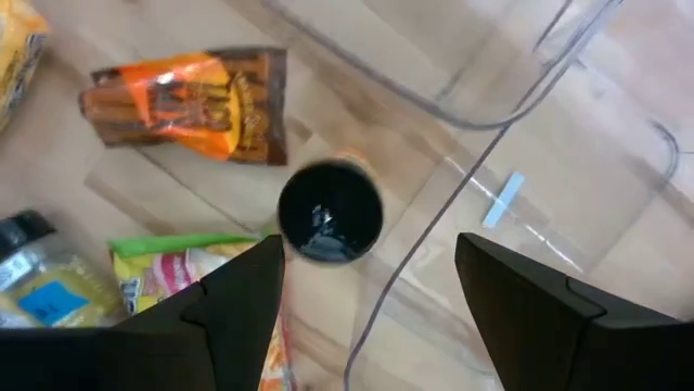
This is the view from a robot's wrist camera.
[request] Which side edge of the image, right or left, would the black lid at pixel 25,227 reach first if pushed sideways along the shortest route out?
[reply] Left
[request] If the two vertical halves of the frame changed places, would the small bottle at pixel 61,294 be found to the right of the centre line?
[reply] Yes
